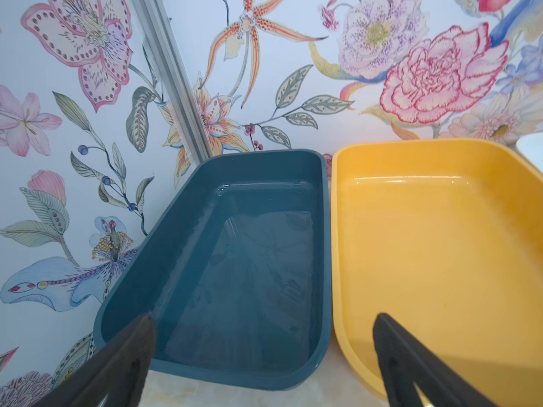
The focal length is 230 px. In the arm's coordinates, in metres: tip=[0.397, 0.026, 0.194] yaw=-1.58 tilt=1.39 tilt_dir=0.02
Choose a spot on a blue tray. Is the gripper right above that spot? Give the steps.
Blue tray: pixel (241, 274)
Where the gripper would land: below the picture
Gap right in the picture ≈ -0.065 m
Gap up in the picture ≈ 0.157 m
Picture right, in the arm's axes = (cos(yaw), sin(yaw)) = (cos(-1.58), sin(-1.58)) = (-0.009, -1.000)
Picture up, in the arm's axes = (-sin(yaw), cos(yaw)) = (1.000, -0.009)
Move = gap right × picture right + gap up × picture up = -0.065 × (-0.009, -1.000) + 0.157 × (1.000, -0.009) = (0.158, 0.064) m
New position = tip + move = (0.397, 0.026) + (0.158, 0.064) = (0.555, 0.090) m
Length of the move = √(0.158² + 0.064²) = 0.170 m
Lined up (within 0.02 m)? 0.170 ≥ 0.02, so no
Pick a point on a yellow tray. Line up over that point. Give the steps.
Yellow tray: pixel (453, 253)
Where the gripper would land: below the picture
Gap right in the picture ≈ 0.219 m
Gap up in the picture ≈ 0.149 m
Picture right, in the arm's axes = (cos(yaw), sin(yaw)) = (cos(-1.58), sin(-1.58)) = (-0.009, -1.000)
Picture up, in the arm's axes = (-sin(yaw), cos(yaw)) = (1.000, -0.009)
Move = gap right × picture right + gap up × picture up = 0.219 × (-0.009, -1.000) + 0.149 × (1.000, -0.009) = (0.147, -0.220) m
New position = tip + move = (0.397, 0.026) + (0.147, -0.220) = (0.544, -0.194) m
Length of the move = √(0.147² + (-0.220)²) = 0.265 m
Lined up to begin with (within 0.02 m)? 0.265 ≥ 0.02, so no
